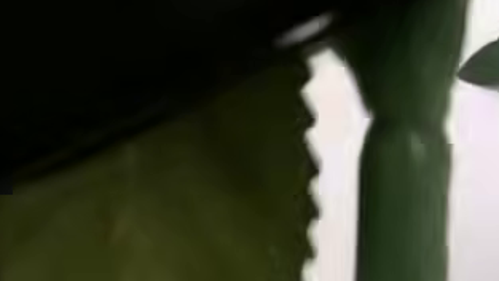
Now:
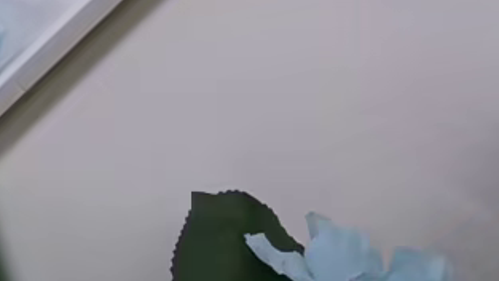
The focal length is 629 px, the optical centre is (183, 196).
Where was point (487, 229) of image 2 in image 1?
out of view
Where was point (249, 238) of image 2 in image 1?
out of view
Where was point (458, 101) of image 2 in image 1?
out of view
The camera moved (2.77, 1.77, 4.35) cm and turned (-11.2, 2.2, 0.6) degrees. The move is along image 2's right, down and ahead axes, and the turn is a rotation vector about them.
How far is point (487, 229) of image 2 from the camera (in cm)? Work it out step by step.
Match in image 1: out of view, so can't triangulate
Depth ≈ 30.5 cm
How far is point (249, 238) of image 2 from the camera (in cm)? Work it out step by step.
Match in image 1: out of view, so can't triangulate
Depth ≈ 28.1 cm
